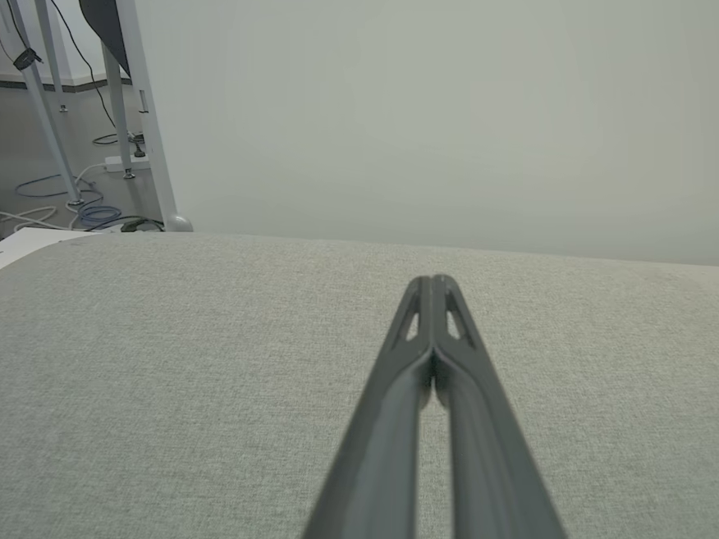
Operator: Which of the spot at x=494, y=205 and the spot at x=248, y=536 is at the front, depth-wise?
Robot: spot at x=248, y=536
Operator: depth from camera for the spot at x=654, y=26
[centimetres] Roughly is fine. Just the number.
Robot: 49
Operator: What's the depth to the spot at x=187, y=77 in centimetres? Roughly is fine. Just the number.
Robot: 64
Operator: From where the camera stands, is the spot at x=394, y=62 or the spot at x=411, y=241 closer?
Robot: spot at x=394, y=62
